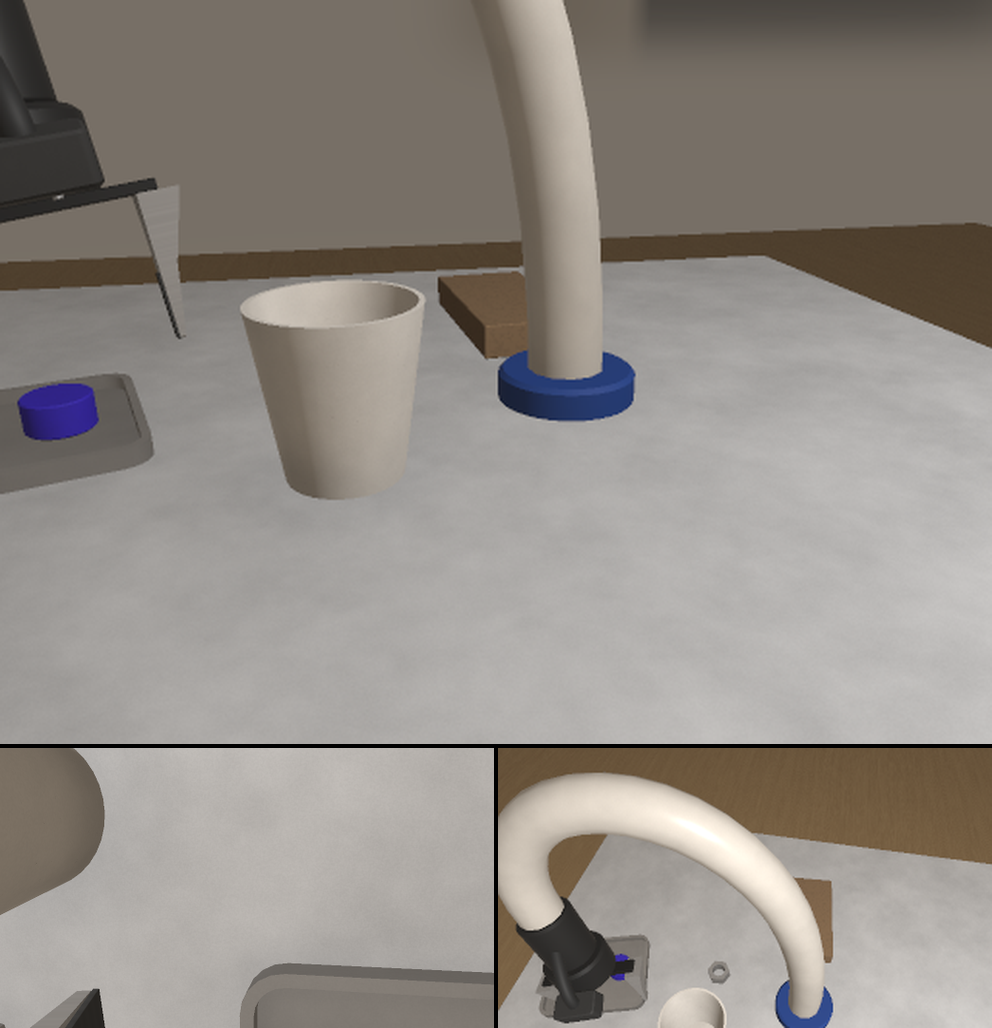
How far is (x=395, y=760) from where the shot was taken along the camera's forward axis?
141 mm

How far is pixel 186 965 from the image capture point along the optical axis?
0.169 meters

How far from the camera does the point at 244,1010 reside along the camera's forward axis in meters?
0.155

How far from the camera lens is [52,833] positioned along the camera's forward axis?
0.128m

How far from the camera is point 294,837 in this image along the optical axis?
0.152 metres

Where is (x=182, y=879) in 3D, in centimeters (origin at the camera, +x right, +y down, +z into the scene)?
(-2.5, -0.3, 16.4)

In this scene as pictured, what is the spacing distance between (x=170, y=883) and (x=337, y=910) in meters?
0.066

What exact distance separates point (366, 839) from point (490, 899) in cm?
4.8

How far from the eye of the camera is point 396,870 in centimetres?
14.7

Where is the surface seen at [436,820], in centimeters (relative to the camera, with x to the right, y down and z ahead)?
(6.7, -2.4, 14.2)

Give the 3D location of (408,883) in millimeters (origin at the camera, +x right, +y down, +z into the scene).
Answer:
(59, -2, 147)

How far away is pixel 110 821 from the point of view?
0.165 metres

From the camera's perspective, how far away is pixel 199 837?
159 mm

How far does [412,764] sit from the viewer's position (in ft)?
0.460
